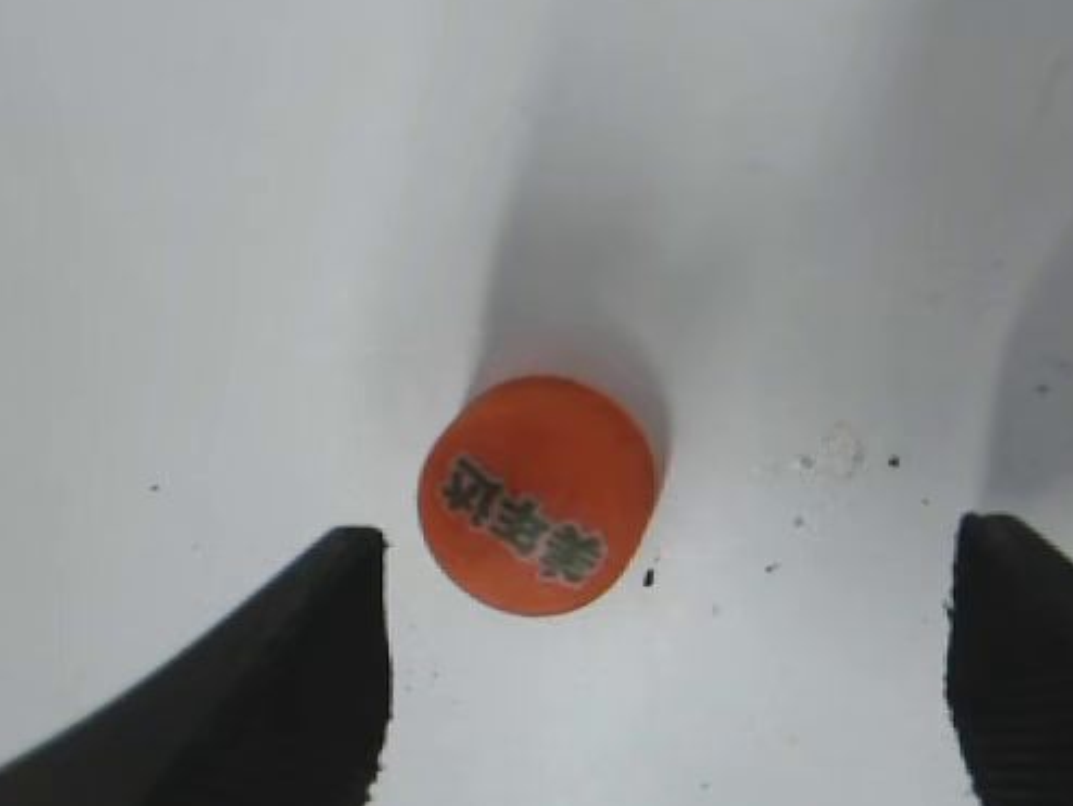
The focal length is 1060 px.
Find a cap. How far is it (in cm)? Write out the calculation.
Location: (537, 492)
Endpoints: (475, 598), (601, 389)
Apparent size = √((601 - 475)² + (598 - 389)²) = 244 px
True size ≈ 2.9 cm
Distance = focal length × true size / apparent size = 1060 × 2.9 / 244 = 12.6 cm
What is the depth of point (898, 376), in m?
0.120
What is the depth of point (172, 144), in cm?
13.7
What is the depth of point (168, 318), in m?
0.145
